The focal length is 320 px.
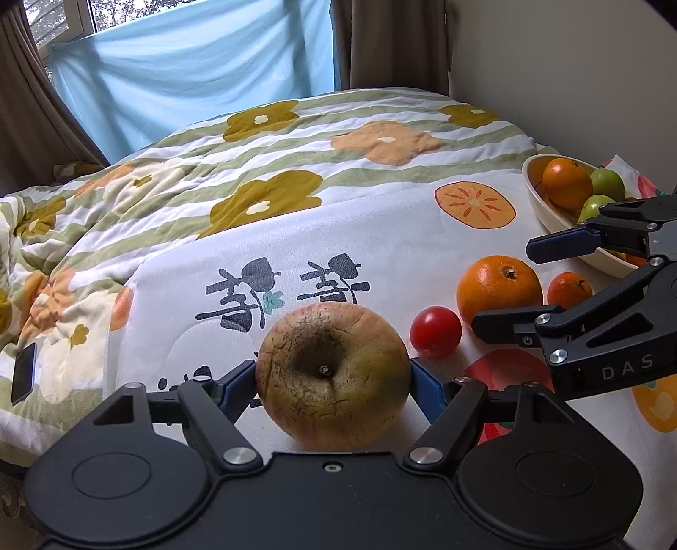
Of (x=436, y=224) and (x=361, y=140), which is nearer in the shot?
(x=436, y=224)

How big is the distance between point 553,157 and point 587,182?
2.89 inches

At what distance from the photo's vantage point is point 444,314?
0.588ft

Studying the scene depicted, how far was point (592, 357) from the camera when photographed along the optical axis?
0.07m

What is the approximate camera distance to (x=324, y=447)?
12.2 cm

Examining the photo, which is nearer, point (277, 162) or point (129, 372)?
point (129, 372)

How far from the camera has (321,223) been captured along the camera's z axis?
0.926 ft

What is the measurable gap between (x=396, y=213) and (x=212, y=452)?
263mm

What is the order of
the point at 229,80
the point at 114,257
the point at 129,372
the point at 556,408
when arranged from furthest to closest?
the point at 229,80, the point at 114,257, the point at 129,372, the point at 556,408

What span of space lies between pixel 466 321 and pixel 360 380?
10.0 centimetres

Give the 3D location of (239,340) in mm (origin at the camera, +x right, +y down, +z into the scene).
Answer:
(-64, 32, 209)

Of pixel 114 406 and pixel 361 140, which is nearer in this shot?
pixel 114 406

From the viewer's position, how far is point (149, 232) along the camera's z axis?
2.084ft

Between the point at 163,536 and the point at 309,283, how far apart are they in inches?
8.17

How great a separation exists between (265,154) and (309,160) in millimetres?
145

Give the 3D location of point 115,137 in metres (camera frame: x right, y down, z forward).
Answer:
(-1.031, -0.740, 1.096)

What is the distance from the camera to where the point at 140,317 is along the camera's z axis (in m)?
0.23

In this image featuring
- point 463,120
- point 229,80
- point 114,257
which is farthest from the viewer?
point 229,80

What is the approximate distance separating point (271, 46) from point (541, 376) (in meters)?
1.54

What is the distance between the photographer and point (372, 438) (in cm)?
12.2

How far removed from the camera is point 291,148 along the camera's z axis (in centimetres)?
78.1

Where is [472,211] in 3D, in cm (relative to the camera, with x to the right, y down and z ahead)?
(13.5, -7.9, 27.7)

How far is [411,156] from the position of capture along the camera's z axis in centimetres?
71.6
